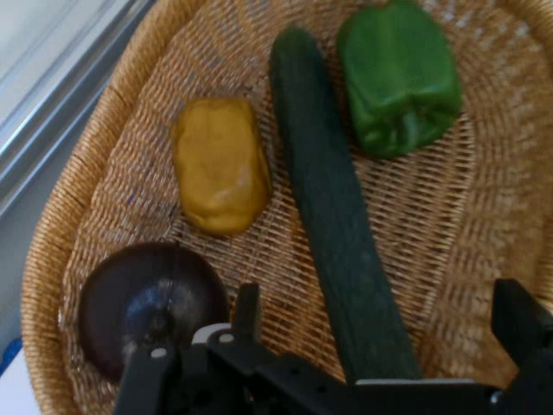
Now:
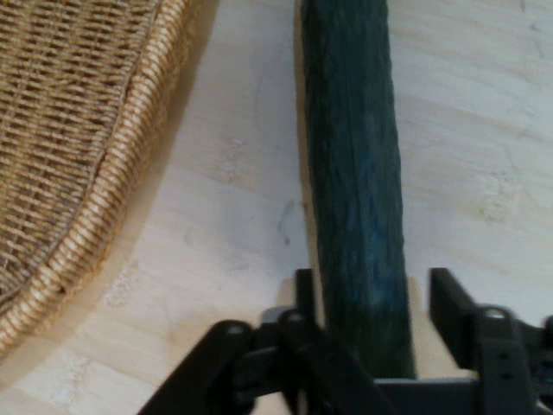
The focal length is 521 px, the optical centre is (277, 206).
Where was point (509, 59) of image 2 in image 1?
out of view
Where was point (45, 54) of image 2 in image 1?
[381, 218]
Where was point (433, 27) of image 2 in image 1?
out of view
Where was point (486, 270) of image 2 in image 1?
out of view
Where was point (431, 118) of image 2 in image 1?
out of view
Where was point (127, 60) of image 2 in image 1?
[453, 232]
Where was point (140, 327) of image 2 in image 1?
out of view
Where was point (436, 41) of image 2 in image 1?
out of view
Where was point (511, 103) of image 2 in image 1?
out of view
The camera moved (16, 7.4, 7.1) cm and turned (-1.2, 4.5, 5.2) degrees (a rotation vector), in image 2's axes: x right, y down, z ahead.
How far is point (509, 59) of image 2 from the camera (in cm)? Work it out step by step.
In image 1: out of view, so can't triangulate
Depth ≈ 25.1 cm
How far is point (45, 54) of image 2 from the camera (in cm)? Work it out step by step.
In image 1: (381, 218)
Lens distortion: small
Without the rotation = (381, 218) rotated by (1.2, -4.5, -5.2) degrees = (339, 199)
Shift in x = 339 − 45 = 294 px
Pixels from centre = 339 − 277 = 62 px
Depth = (focal length × move right − pixels from centre × move ahead) ÷ shift = (521 × 16 − 62 × 7.1) ÷ 294 = (8336 − 440.2) ÷ 294 = 7895.8 ÷ 294 = 26.9 cm
